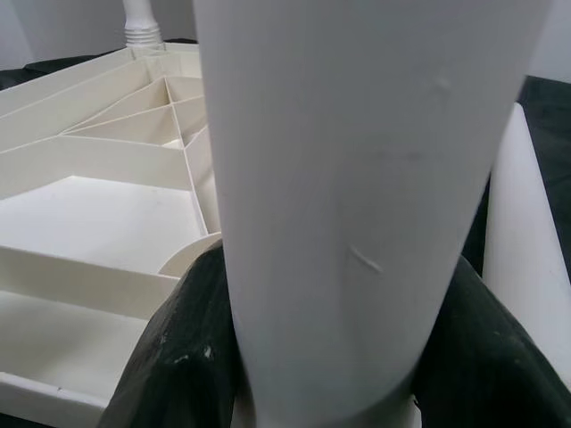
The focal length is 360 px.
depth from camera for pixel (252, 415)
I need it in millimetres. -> 68 millimetres
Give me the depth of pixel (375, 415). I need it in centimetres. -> 6.3 centimetres
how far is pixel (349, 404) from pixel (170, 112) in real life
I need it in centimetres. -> 31.3 centimetres
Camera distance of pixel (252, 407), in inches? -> 2.6 inches
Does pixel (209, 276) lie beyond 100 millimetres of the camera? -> no
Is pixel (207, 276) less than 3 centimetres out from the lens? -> no
